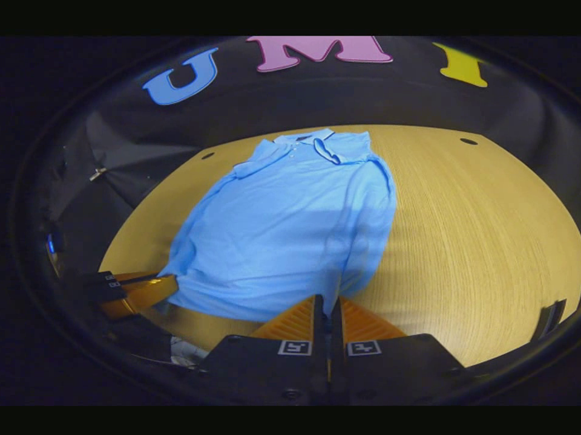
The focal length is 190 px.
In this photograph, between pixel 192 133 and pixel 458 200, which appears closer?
pixel 458 200

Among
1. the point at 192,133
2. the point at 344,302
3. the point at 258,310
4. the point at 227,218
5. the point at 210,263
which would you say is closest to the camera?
the point at 344,302

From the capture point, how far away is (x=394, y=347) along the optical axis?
50mm

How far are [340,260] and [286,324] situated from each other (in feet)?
0.36

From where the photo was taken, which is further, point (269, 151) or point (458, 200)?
point (269, 151)

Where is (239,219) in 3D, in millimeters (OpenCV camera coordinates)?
(-81, 1, 282)

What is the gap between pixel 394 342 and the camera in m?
0.05

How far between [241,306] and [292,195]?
20.1 centimetres

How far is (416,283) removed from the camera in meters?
0.14

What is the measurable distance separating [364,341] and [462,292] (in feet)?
0.48

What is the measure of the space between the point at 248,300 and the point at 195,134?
33.76 inches

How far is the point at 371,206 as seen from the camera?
226mm

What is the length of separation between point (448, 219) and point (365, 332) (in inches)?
8.09

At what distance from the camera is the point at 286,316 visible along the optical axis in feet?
0.34

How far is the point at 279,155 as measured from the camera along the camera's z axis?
16.82 inches

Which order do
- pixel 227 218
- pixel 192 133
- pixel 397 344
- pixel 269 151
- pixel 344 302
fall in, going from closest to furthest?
pixel 397 344, pixel 344 302, pixel 227 218, pixel 269 151, pixel 192 133

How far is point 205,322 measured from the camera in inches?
6.53

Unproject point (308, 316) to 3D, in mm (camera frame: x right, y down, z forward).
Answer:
(9, 73, 103)

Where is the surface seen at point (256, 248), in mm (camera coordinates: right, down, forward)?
(-44, 43, 228)

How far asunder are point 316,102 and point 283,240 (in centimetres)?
55.5

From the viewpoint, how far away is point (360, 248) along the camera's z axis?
0.606 feet

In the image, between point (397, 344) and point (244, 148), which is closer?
point (397, 344)

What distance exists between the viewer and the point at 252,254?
0.22 metres
